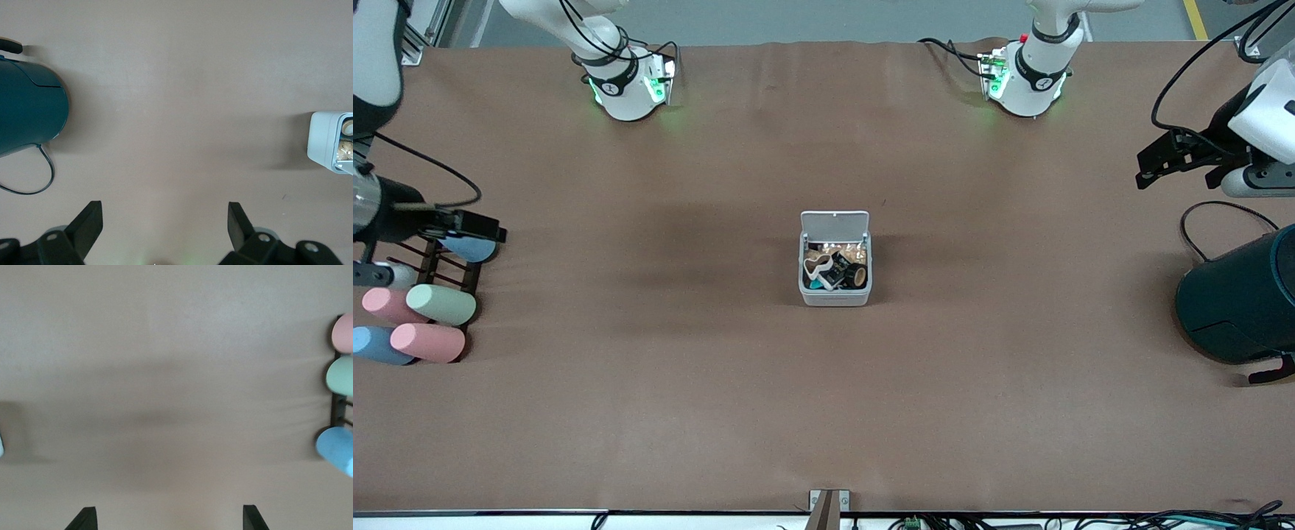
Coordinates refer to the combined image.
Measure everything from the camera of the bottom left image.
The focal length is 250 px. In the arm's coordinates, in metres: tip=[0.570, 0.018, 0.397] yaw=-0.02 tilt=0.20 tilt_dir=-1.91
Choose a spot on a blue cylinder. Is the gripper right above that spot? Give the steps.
Blue cylinder: at (347, 452)
Spot straight below the gripper: (191, 390)
Gap right in the image ≈ 0.298 m
Gap up in the image ≈ -0.096 m
Image right, in the arm's axes = (cos(yaw), sin(yaw)) = (cos(-0.02), sin(-0.02)) = (1.000, -0.020)
Image up, in the arm's axes = (-sin(yaw), cos(yaw)) = (0.020, 1.000)
Move = gap right × image right + gap up × image up = 0.298 × (1.000, -0.020) + (-0.096) × (0.020, 1.000) = (0.296, -0.102) m
Target = tip + move = (0.570, 0.018) + (0.296, -0.102) = (0.866, -0.084) m
Distance to move = √(0.296² + (-0.102)²) = 0.313 m
Lined up (within 0.02 m)? 0.313 ≥ 0.02, so no
